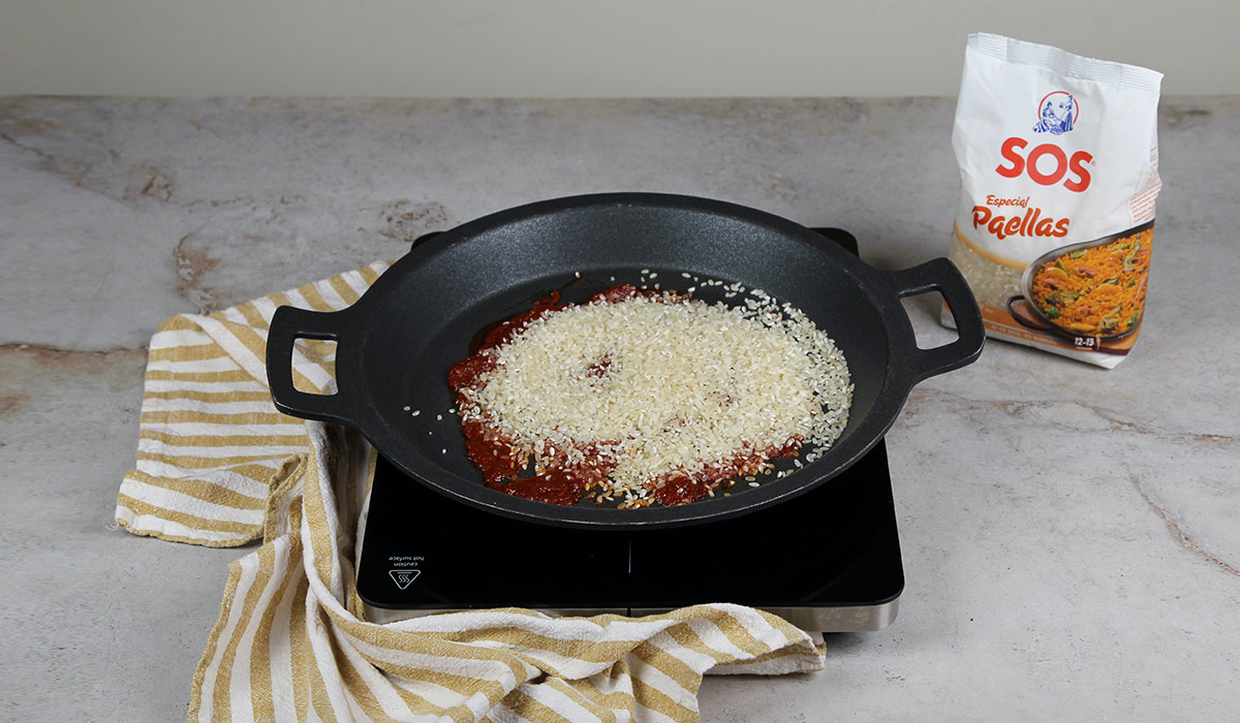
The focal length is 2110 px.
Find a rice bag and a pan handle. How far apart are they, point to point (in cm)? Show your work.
Rice bag: at (1056, 195), depth ≈ 128.3 cm
Pan handle: at (959, 310), depth ≈ 120.2 cm
Gap in the image plane ≈ 10.2 cm
Depth gap = 128.3 - 120.2 = 8.1 cm
Total distance = sqrt(gap in the image plane^2 + depth gap^2) = sqrt(10.2^2 + 8.1^2) = 13.0 cm
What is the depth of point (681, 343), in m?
1.270
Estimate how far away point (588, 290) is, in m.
1.345
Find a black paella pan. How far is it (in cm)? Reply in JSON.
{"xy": [603, 248], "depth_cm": 135.5}
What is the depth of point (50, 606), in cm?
119.8
